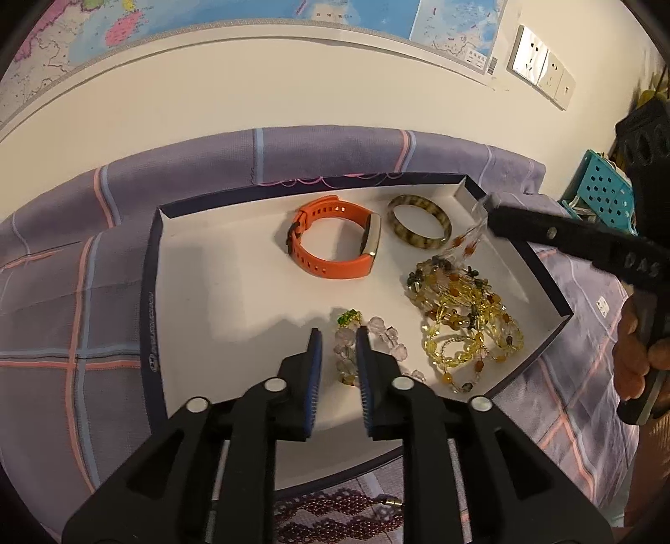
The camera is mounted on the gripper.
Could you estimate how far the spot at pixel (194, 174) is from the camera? 200mm.
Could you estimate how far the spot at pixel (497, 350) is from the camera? 154mm.
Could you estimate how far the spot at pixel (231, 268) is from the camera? 161mm.
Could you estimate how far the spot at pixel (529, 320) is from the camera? 177mm.
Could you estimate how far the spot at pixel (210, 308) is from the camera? 142mm.
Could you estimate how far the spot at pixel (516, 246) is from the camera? 204mm.
